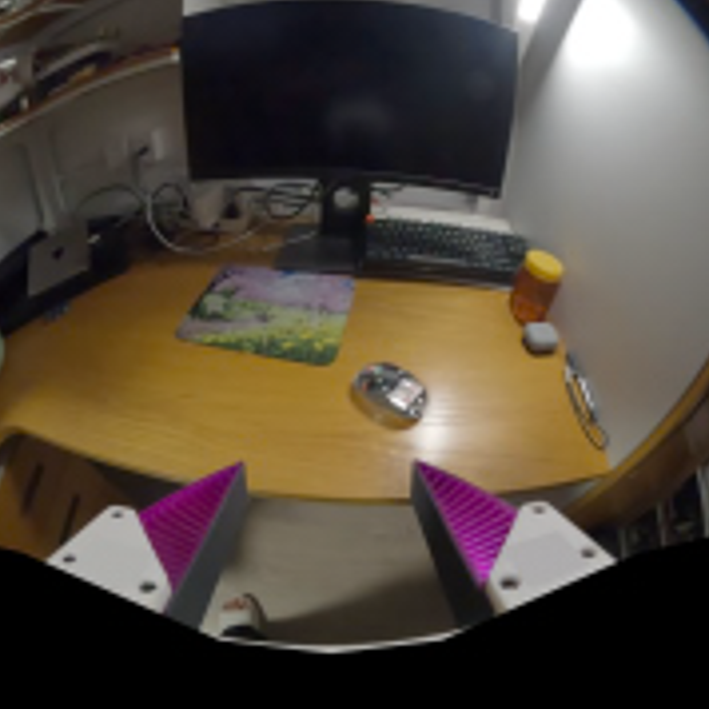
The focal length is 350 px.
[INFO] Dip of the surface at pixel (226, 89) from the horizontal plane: 88 deg
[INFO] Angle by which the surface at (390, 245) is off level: 13 deg
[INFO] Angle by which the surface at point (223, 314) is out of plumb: 88 deg
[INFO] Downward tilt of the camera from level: 48 deg
